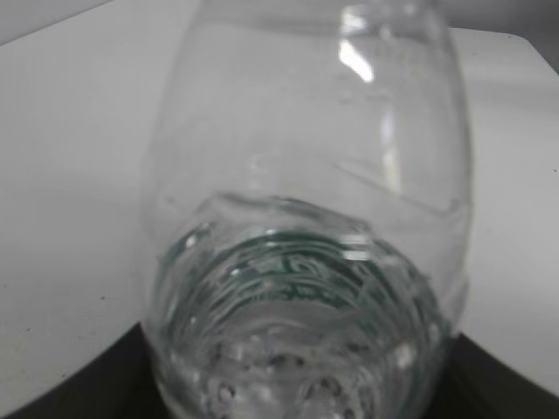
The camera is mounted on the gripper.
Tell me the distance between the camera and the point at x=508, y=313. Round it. Around 19 centimeters
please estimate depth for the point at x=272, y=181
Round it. Around 26 centimeters
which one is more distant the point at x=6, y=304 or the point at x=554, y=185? The point at x=554, y=185
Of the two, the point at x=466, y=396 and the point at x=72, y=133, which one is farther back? The point at x=72, y=133
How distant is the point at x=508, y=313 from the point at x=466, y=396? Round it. Around 14 centimeters
